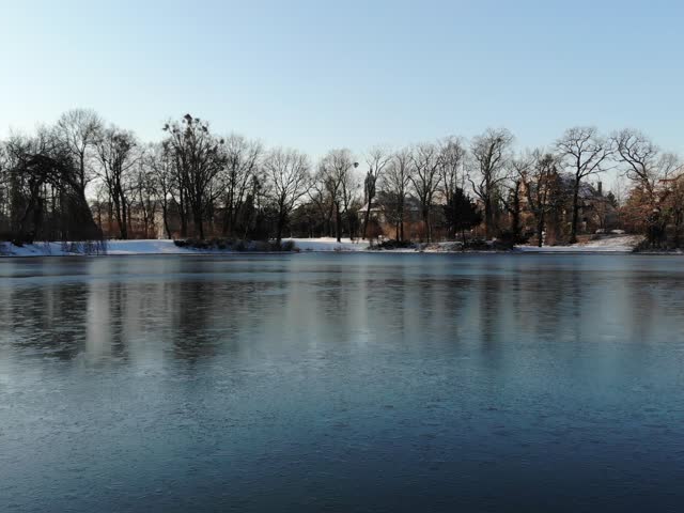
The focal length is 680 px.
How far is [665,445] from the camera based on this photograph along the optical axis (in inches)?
203

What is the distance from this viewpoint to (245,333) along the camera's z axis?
11.0 meters

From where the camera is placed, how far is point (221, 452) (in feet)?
15.9

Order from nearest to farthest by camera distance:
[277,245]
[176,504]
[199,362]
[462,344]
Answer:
[176,504], [199,362], [462,344], [277,245]

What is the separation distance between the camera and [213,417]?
19.2ft

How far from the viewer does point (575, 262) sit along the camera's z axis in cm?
4315

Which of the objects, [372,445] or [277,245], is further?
[277,245]

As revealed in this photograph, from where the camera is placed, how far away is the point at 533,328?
11.7m

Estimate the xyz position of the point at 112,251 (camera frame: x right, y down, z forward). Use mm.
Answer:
(-21365, -445, 62083)

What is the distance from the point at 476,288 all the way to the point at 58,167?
43961 mm

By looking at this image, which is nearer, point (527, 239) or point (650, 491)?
point (650, 491)

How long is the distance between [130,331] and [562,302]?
10.1m

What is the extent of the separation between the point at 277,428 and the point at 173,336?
564 cm

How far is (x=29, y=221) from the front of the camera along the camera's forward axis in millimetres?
58255

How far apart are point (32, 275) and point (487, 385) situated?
25.2 meters

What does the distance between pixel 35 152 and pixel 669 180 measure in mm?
63477

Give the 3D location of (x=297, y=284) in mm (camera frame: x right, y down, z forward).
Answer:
(-1471, 937, 22299)

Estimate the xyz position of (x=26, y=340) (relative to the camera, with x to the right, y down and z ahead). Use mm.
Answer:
(-4873, 1296, 10217)

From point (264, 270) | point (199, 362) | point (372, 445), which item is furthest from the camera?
point (264, 270)

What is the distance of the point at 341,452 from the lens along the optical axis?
4876mm

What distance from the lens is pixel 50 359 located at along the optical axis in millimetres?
8626

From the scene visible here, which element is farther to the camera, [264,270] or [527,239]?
[527,239]

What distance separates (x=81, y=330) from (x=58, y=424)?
20.0 feet
